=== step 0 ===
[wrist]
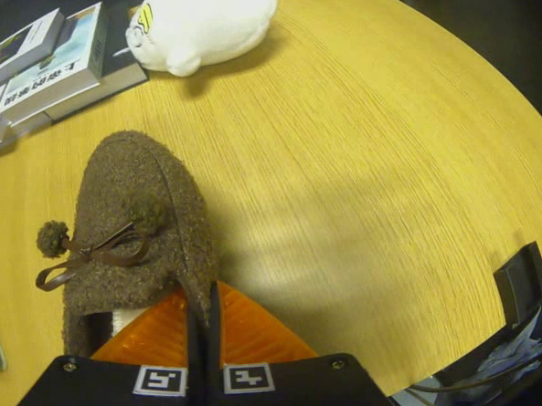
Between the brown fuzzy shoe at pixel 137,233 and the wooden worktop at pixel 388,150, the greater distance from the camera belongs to the wooden worktop.
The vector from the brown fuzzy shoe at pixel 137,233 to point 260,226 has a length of 5.2 inches.
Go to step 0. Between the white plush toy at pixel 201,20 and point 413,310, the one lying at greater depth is the white plush toy at pixel 201,20.
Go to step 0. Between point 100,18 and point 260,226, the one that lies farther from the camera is point 100,18.
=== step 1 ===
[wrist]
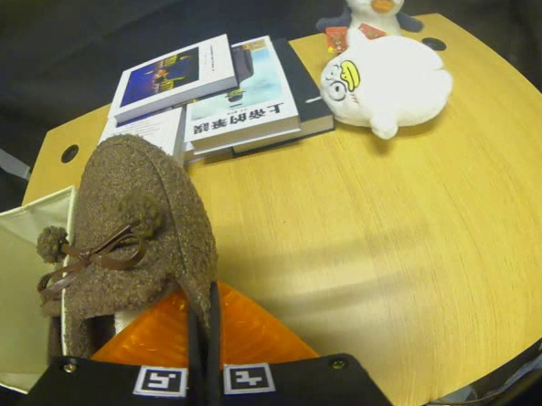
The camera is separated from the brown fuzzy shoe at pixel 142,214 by 5.3 inches.
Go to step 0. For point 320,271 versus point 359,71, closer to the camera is point 320,271.
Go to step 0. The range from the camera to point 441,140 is 10.4 inches.
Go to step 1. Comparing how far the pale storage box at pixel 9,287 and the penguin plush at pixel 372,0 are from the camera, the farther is the penguin plush.
